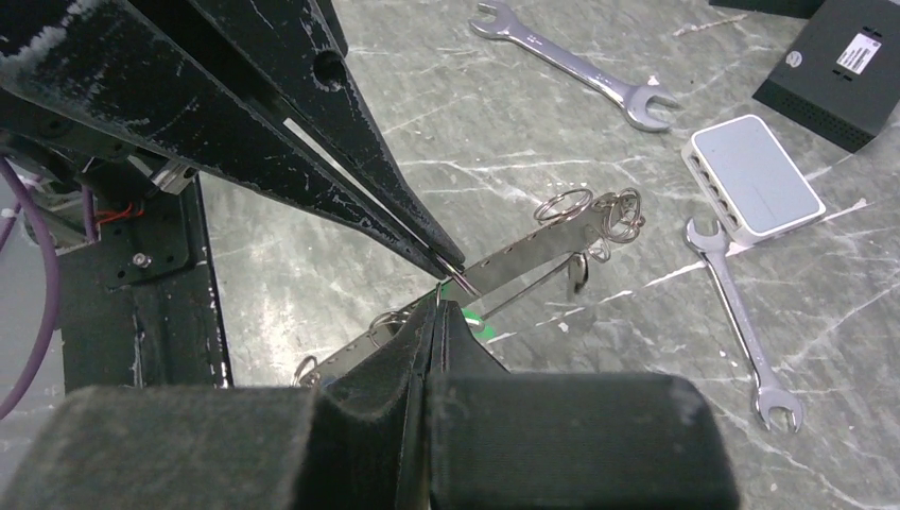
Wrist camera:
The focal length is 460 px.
Weighing the white multi-port box seen at (763, 199) against the silver wrench seen at (633, 96) for camera distance, the nearer is the white multi-port box.
The span of the white multi-port box seen at (763, 199) along its longest direction is 4.1 inches.
The physical width of the white multi-port box seen at (763, 199) comes out to 2.9 inches.
Between the white multi-port box seen at (763, 199) and the silver wrench seen at (633, 96), the distance is 5.7 inches.
